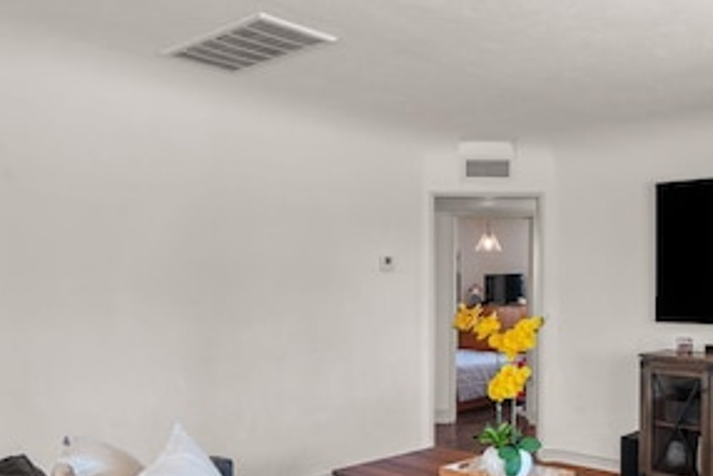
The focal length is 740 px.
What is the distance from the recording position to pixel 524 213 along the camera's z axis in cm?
566

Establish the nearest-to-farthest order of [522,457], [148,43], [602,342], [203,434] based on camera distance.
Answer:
1. [522,457]
2. [148,43]
3. [203,434]
4. [602,342]

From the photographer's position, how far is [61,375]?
3.79 m

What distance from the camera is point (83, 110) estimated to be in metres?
3.93

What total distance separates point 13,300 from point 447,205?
10.2 feet

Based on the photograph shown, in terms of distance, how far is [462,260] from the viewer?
10147 mm

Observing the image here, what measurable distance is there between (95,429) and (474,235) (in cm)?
729

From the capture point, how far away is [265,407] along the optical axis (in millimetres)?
4550

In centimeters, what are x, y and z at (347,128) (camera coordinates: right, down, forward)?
(-3, -71, 497)

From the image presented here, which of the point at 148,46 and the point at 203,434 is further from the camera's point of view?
the point at 203,434

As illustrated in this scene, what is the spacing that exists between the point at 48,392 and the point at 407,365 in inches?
96.1

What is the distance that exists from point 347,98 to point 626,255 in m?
2.20

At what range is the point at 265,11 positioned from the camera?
9.98 feet

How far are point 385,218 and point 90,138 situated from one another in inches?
79.7

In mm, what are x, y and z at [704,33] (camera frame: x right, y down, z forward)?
(1483, -868, 3065)

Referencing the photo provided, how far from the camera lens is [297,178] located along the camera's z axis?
479 centimetres

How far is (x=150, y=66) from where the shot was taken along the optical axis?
3859 mm

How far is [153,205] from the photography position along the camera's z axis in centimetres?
416

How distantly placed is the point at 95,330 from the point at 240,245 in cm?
96

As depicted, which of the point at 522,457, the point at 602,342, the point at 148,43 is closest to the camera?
the point at 522,457

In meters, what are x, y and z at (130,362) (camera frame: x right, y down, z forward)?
(-1.16, 0.66, 4.02)

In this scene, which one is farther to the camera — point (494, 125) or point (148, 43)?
point (494, 125)
